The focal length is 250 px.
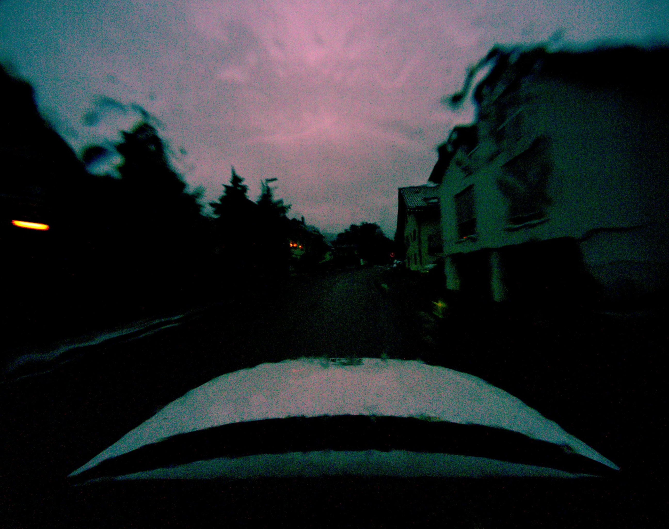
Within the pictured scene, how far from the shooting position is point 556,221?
6.86m

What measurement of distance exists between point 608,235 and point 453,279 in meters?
7.54

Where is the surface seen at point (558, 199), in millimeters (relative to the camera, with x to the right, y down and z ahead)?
(5956, -1698, 6797)

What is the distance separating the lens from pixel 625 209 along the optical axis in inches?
207

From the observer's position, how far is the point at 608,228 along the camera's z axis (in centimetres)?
561

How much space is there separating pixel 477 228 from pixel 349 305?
6.34 meters

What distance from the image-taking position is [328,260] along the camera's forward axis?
161 ft

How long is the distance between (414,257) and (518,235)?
19068mm

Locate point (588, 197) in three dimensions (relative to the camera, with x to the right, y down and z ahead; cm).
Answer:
(597, -155, 599)

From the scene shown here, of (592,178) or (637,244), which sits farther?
(592,178)

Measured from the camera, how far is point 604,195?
5.65 m

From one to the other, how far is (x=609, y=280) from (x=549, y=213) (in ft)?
7.34

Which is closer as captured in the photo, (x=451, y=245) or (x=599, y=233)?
(x=599, y=233)

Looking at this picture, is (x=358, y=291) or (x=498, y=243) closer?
(x=498, y=243)

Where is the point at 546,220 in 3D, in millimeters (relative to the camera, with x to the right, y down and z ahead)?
(5909, -1203, 7138)

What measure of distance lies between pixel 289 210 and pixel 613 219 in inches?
843

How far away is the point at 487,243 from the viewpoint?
9893 millimetres

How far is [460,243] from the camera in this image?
12.1 metres

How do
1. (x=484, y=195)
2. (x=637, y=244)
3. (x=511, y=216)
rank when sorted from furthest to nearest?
(x=484, y=195) > (x=511, y=216) > (x=637, y=244)

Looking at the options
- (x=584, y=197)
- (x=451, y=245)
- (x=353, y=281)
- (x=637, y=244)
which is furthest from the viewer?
(x=353, y=281)

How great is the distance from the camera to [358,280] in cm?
2185

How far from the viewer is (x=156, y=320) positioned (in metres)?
6.67

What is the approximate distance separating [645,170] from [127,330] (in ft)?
38.8
